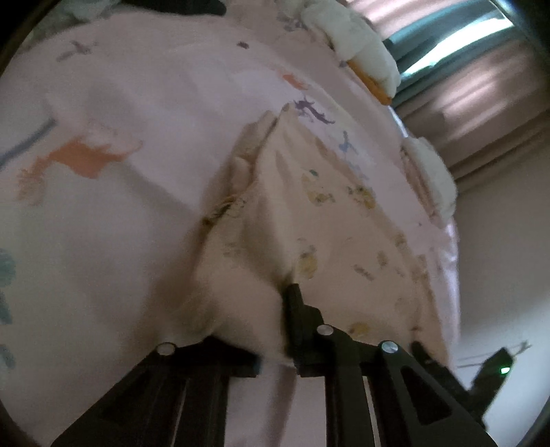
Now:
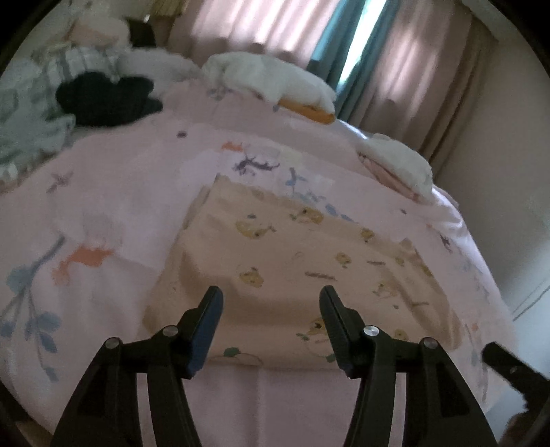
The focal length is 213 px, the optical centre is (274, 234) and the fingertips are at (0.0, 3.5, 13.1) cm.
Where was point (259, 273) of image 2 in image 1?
[316, 255]
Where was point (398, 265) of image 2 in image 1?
[412, 282]
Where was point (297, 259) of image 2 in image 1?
[348, 246]
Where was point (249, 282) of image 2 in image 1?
[305, 268]
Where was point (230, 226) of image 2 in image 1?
[295, 177]
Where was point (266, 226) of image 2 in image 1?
[327, 192]
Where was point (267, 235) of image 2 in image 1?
[327, 204]
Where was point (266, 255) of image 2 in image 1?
[324, 230]
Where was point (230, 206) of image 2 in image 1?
[295, 150]
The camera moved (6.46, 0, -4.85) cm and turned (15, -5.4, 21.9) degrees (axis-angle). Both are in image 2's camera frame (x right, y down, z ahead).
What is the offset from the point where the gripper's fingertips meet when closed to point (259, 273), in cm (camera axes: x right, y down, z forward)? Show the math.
Same point in image 1: (316, 255)
Lens distortion: small
With the camera's turn undone = (316, 255) rotated by (-15, 5.4, -21.9) degrees = (356, 291)
Shift in x = 356 - 259 = 97 px
Pixels from centre = 356 - 274 = 82 px
Depth = (focal length · move right - pixels from centre · move ahead) / shift = (213 · 6.46 - 82 · (-4.85)) / 97 = (1375.98 - (-397.7)) / 97 = 1773.68 / 97 = 18.3 cm
Right of the camera = (x - centre x) · depth / focal length = (259 - 274) · 18.3 / 213 = -1.3 cm
Down from the camera = (y - centre y) · depth / focal length = (273 - 234) · 18.3 / 213 = 3.4 cm
Offset = (right, down, depth) - fingertips = (-1.3, 3.4, 18.3) - (0.0, 3.5, 13.1) = (-1.3, -0.1, 5.2) cm
Between the fingers? no
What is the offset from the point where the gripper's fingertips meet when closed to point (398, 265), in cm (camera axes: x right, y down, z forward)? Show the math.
Same point in image 1: (412, 282)
Lens distortion: too large to triangulate
Depth by eye ≈ 26.3 cm
Right of the camera ≈ 17.6 cm
Down from the camera ≈ 4.4 cm
Offset = (right, down, depth) - fingertips = (17.6, 4.4, 26.3) - (0.0, 3.5, 13.1) = (17.6, 0.9, 13.2) cm
Between the fingers? no
